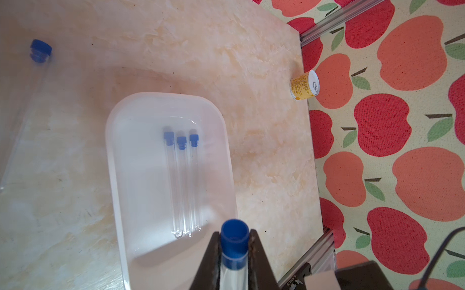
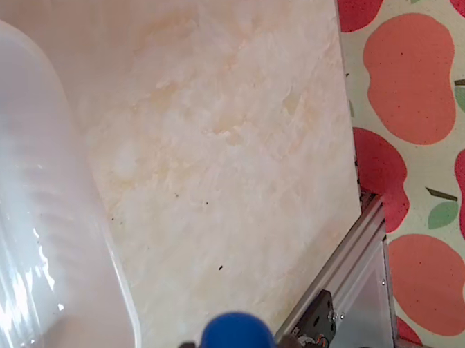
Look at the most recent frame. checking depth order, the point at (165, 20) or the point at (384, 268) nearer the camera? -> The point at (165, 20) is nearer the lens.
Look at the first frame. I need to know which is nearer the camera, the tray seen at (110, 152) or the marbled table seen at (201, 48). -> Going with the tray.
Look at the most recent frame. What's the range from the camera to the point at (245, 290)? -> I'd estimate 51.8 cm.
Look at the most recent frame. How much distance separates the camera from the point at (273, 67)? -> Maybe 50.9 cm.
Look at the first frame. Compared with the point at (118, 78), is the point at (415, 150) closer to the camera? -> no
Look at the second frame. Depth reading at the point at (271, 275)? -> 55.5 cm from the camera.
